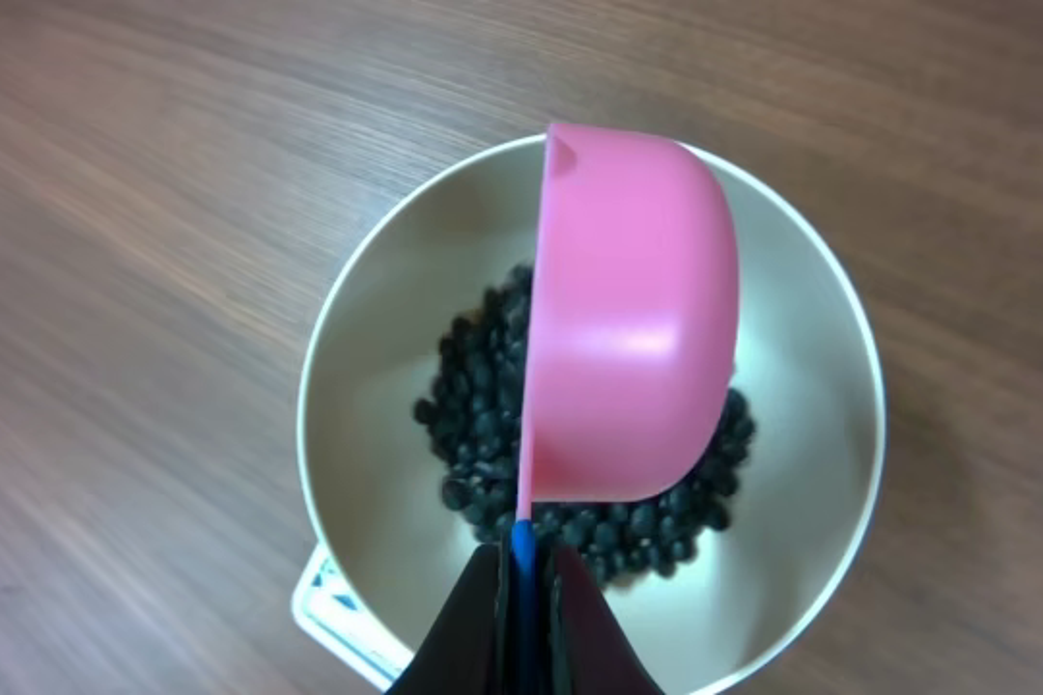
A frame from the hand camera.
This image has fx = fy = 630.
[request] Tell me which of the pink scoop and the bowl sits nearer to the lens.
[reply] the pink scoop
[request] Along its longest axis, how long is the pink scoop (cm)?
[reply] 5.9 centimetres
